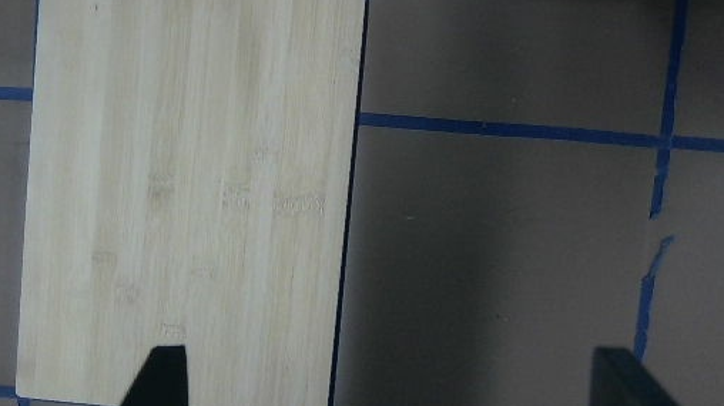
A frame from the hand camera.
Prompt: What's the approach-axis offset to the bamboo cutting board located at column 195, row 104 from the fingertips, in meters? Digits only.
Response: 0.345

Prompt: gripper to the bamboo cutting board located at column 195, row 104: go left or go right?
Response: left

